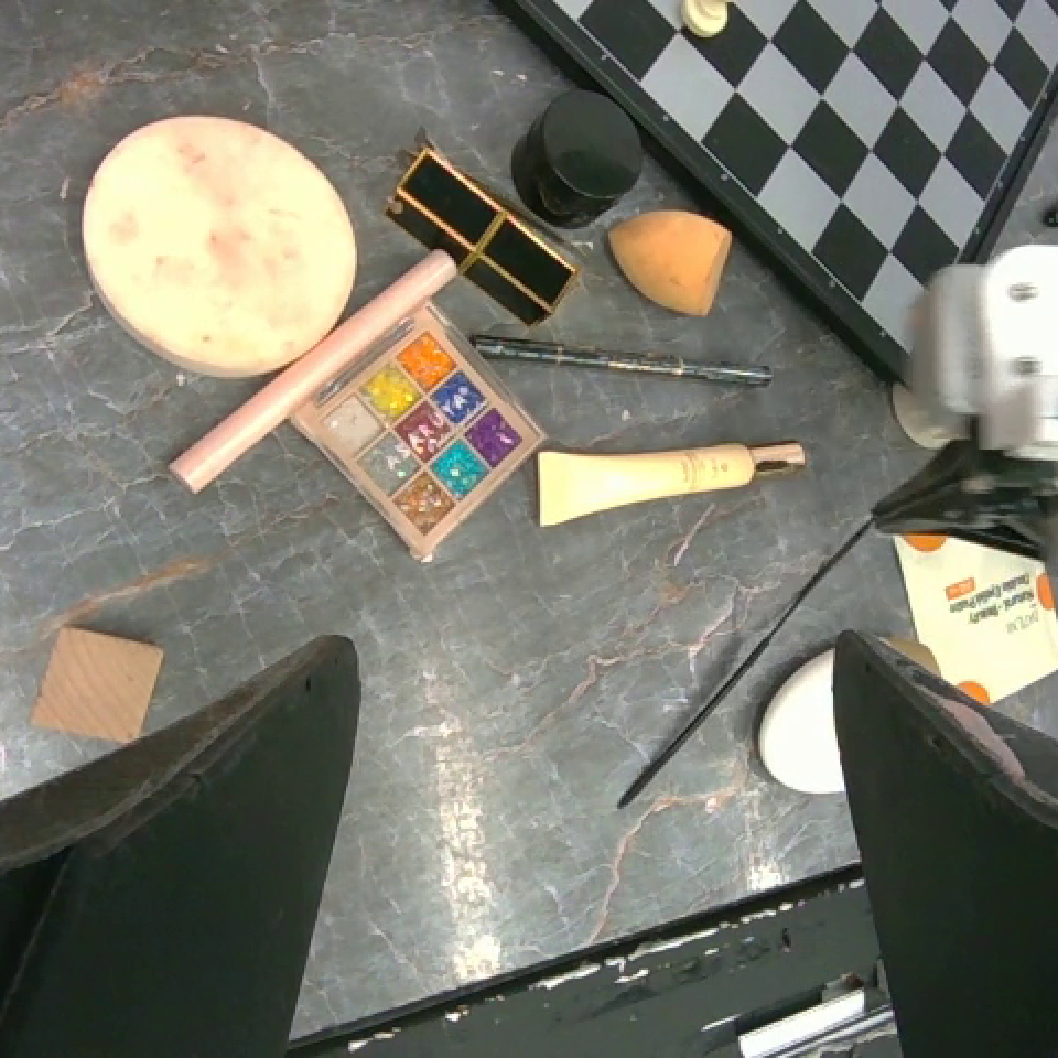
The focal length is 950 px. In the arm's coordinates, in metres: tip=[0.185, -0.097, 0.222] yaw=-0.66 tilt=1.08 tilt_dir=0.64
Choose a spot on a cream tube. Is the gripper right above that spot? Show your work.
Cream tube: at (585, 483)
Going straight down, the gripper lands at: (329, 657)
Error right in the picture ≈ 0.096 m
Error up in the picture ≈ 0.068 m
Picture right, in the arm's axes = (cos(yaw), sin(yaw)) = (cos(-0.66), sin(-0.66)) = (0.790, -0.613)
Picture up, in the arm's axes = (-sin(yaw), cos(yaw)) = (0.613, 0.790)
Move = error right × picture right + error up × picture up = 0.096 × (0.790, -0.613) + 0.068 × (0.613, 0.790) = (0.118, -0.005) m
New position = tip + move = (0.185, -0.097) + (0.118, -0.005) = (0.303, -0.102) m
Length of the move = √(0.118² + (-0.005)²) = 0.118 m
Lined up (within 0.02 m)? 0.118 ≥ 0.02, so no
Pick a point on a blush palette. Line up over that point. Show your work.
Blush palette: at (422, 428)
Going straight down, the gripper lands at: (329, 657)
Error right in the picture ≈ 0.030 m
Error up in the picture ≈ 0.085 m
Picture right, in the arm's axes = (cos(yaw), sin(yaw)) = (cos(-0.66), sin(-0.66)) = (0.790, -0.613)
Picture up, in the arm's axes = (-sin(yaw), cos(yaw)) = (0.613, 0.790)
Move = error right × picture right + error up × picture up = 0.030 × (0.790, -0.613) + 0.085 × (0.613, 0.790) = (0.076, 0.049) m
New position = tip + move = (0.185, -0.097) + (0.076, 0.049) = (0.261, -0.048) m
Length of the move = √(0.076² + 0.049²) = 0.090 m
Lined up before the move (within 0.02 m)? 0.090 ≥ 0.02, so no
